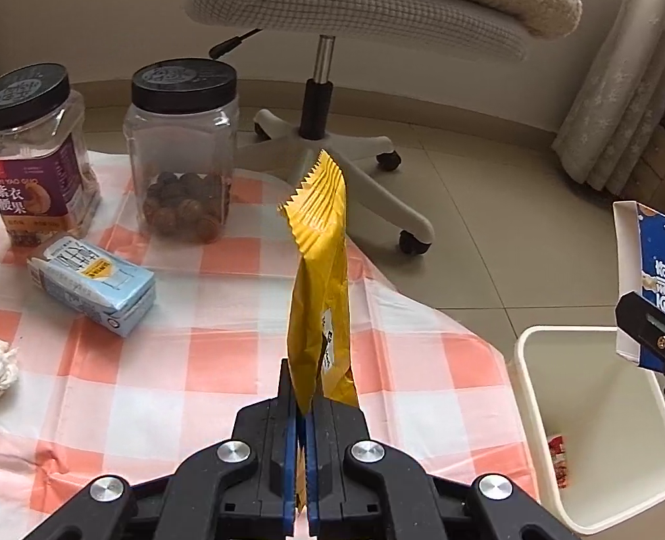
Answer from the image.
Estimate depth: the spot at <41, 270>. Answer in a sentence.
I'd estimate 27.9 centimeters.
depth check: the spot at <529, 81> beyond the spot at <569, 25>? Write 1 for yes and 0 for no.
1
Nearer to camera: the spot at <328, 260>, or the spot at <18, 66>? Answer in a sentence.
I'd say the spot at <328, 260>.
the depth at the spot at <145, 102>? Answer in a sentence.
It's roughly 28.0 centimeters from the lens.
